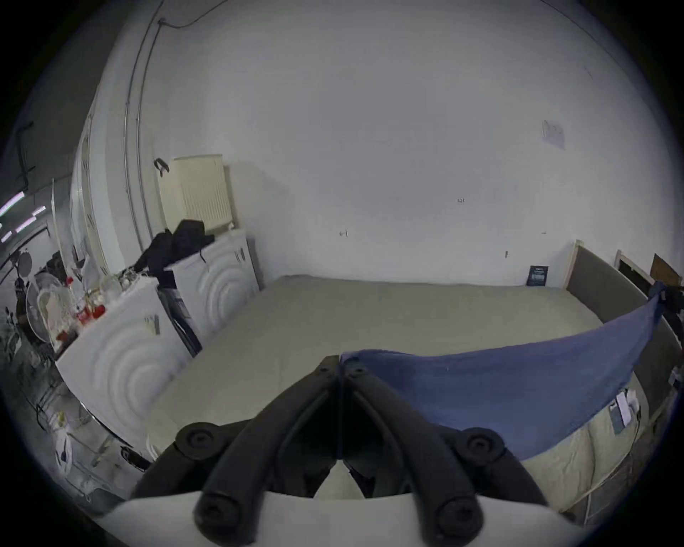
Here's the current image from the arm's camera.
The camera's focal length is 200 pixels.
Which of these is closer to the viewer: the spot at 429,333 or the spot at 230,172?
the spot at 429,333
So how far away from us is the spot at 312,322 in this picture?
~0.836 m
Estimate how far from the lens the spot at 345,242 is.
~1.142 m
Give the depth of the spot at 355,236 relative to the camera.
~1.111 m
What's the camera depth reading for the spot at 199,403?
~0.457 m
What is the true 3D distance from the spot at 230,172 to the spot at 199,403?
~1.293 m
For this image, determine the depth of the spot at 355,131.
~0.858 m
